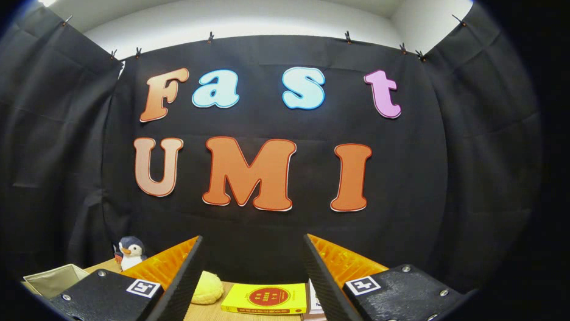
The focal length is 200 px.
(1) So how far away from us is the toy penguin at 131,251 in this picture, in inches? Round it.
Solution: It's roughly 19 in from the lens.
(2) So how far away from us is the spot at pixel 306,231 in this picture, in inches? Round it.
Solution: It's roughly 29 in from the lens.
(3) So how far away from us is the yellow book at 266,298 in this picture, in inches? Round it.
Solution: It's roughly 19 in from the lens.
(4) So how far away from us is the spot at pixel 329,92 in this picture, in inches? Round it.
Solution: It's roughly 34 in from the lens.
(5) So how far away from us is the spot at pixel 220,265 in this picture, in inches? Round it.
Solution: It's roughly 28 in from the lens.
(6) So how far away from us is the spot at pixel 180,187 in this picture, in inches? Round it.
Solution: It's roughly 31 in from the lens.
